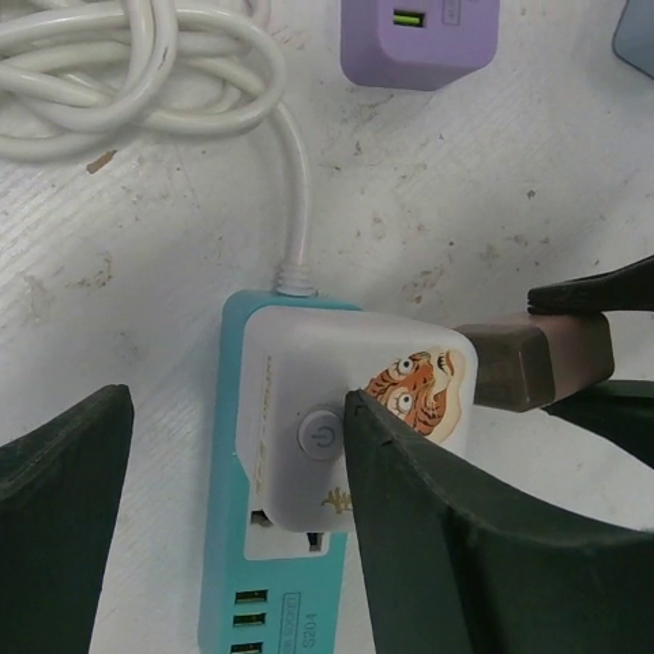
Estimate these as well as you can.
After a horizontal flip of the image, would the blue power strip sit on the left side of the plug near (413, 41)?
no
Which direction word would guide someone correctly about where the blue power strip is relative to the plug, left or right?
left
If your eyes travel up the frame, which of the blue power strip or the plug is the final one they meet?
the plug
